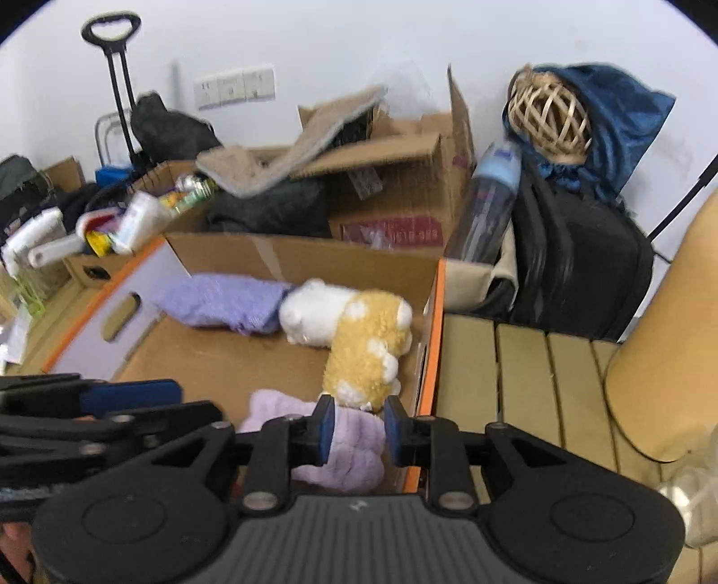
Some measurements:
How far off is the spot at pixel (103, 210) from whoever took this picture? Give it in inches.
16 inches

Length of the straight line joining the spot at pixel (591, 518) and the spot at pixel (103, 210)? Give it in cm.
64 centimetres

